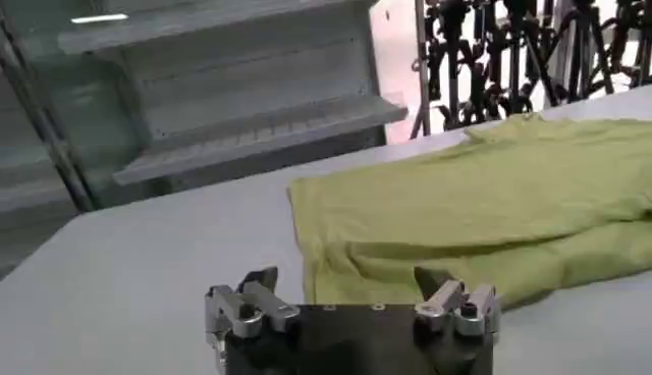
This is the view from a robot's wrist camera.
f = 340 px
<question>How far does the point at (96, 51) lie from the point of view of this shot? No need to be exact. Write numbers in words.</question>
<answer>one thousand thirty-seven millimetres</answer>
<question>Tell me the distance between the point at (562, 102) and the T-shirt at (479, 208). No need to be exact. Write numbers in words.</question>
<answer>one thousand three hundred seventy-two millimetres</answer>
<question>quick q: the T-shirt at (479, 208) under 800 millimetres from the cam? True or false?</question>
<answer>true</answer>
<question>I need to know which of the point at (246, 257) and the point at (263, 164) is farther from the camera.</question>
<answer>the point at (263, 164)</answer>
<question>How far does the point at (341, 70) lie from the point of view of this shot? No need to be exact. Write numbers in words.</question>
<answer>one thousand three hundred fourteen millimetres</answer>
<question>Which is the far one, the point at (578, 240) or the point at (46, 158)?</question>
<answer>the point at (46, 158)</answer>
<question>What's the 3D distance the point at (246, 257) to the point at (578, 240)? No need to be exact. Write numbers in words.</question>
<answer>three hundred two millimetres</answer>
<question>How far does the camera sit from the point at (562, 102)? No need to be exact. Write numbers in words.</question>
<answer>one thousand three hundred eighty-two millimetres</answer>
